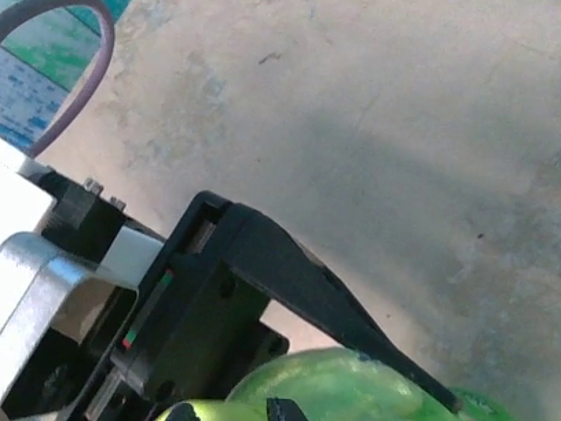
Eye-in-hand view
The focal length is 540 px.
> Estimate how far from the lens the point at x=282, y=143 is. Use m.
0.416 metres.
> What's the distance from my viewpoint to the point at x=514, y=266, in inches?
11.7 inches.
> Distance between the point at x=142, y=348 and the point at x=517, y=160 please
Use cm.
24.2 centimetres.
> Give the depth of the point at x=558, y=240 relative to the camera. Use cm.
29.1 centimetres.
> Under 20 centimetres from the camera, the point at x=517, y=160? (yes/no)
No.
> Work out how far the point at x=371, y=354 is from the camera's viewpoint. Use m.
0.154 metres.
